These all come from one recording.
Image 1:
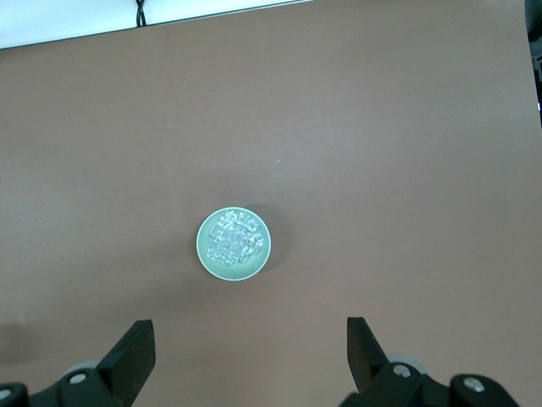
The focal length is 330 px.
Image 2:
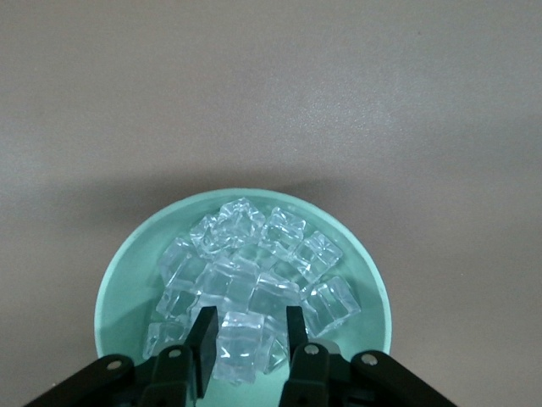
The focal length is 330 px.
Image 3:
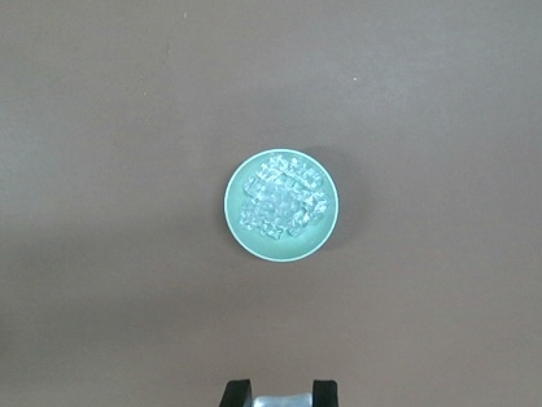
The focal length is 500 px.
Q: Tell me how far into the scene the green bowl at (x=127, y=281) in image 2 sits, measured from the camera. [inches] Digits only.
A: 6.2
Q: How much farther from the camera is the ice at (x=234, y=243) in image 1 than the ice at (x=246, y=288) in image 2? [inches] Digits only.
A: 17.7
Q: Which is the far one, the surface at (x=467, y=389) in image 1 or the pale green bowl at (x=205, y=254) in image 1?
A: pale green bowl at (x=205, y=254) in image 1
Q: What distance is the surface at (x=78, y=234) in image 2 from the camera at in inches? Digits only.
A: 7.7
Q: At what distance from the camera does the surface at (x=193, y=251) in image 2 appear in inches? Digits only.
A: 6.8
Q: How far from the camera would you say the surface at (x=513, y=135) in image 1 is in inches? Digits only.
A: 26.0
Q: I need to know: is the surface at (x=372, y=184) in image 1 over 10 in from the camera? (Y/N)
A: Y
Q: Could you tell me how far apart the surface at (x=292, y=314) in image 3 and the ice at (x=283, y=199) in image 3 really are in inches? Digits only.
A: 6.3
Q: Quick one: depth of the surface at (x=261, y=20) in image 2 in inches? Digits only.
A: 7.0
